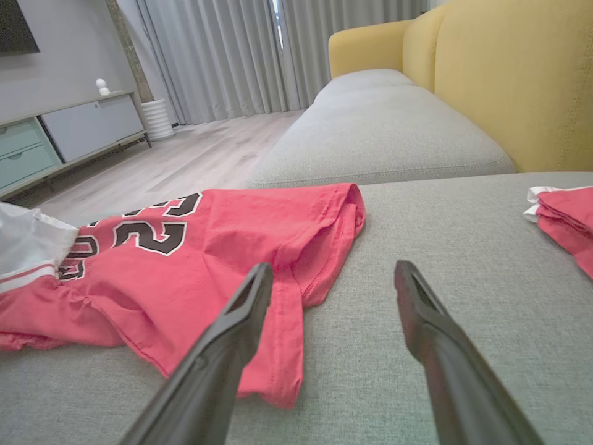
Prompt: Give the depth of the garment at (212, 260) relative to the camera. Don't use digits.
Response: Twenty-four centimetres

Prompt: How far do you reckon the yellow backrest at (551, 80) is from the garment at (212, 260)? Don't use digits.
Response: Fifty-nine centimetres

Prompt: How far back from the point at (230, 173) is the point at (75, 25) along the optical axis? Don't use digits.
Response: Eighty-three centimetres

